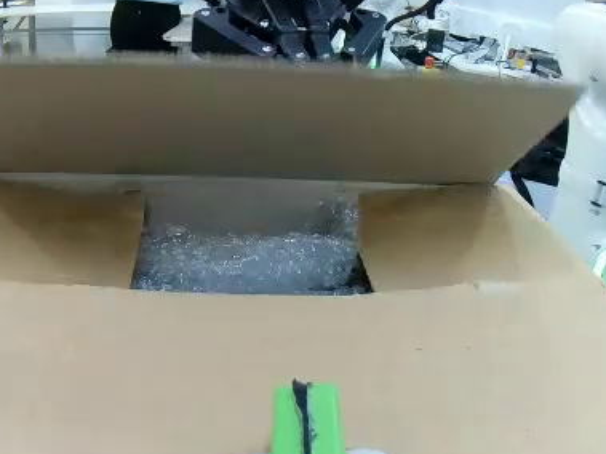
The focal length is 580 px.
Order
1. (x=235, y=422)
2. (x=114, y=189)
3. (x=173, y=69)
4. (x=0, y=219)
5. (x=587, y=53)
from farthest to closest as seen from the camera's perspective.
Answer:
1. (x=587, y=53)
2. (x=114, y=189)
3. (x=0, y=219)
4. (x=173, y=69)
5. (x=235, y=422)

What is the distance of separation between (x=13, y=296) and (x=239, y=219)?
124 millimetres

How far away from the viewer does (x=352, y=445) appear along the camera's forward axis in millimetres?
151

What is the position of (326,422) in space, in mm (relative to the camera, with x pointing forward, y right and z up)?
(128, 6, -45)

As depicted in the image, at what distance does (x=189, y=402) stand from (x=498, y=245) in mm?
159

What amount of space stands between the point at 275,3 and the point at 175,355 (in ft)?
0.820

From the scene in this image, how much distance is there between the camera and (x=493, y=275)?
237 millimetres

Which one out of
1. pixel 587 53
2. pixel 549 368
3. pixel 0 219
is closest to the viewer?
pixel 549 368

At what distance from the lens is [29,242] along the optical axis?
0.753 feet

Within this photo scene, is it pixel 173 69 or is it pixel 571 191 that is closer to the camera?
pixel 173 69

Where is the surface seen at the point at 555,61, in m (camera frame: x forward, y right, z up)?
(2.177, 1.047, 0.687)

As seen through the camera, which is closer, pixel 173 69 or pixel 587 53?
pixel 173 69

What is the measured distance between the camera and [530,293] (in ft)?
0.747

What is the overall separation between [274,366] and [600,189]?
62.4 cm

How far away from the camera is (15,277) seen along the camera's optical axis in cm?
21.3

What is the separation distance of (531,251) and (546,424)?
0.105 m

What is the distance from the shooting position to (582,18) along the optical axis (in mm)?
656

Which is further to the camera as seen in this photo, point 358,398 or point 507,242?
point 507,242

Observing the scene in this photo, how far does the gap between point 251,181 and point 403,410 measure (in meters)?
0.152

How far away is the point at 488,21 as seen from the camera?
83.91 inches

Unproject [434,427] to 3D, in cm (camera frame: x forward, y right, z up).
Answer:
(16.0, 3.9, -5.8)

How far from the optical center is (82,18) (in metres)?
3.117

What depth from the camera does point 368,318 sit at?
0.674 feet
